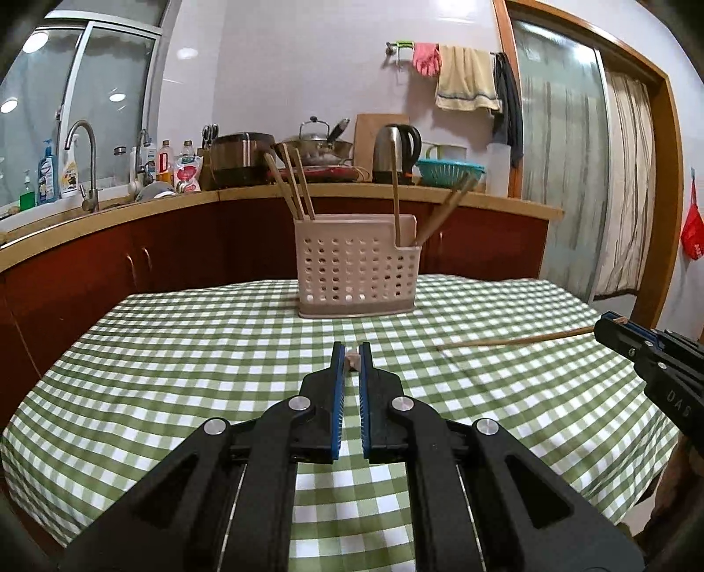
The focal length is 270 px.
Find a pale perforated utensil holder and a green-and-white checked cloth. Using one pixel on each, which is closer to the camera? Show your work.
Pale perforated utensil holder: pixel (353, 271), depth ≈ 38.2 cm
Green-and-white checked cloth: pixel (167, 362), depth ≈ 27.6 cm
Depths: 27.6 < 38.2
Closer: green-and-white checked cloth
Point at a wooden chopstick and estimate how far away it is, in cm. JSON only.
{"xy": [460, 344], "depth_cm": 33.8}
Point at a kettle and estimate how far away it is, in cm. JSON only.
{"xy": [392, 133], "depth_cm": 85.0}
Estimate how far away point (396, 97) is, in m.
1.073
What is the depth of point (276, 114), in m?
1.233
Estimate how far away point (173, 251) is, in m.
0.688
